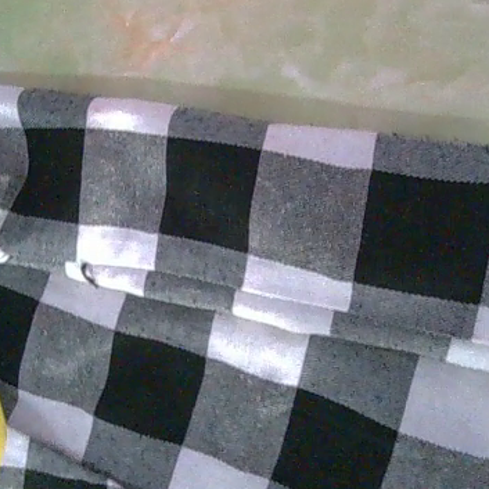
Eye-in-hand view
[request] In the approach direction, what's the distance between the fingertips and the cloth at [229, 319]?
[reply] about 10 cm
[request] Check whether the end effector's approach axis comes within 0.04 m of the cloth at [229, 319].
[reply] nope
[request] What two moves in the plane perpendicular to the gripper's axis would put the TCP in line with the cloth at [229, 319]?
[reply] left by 1 cm and down by 6 cm
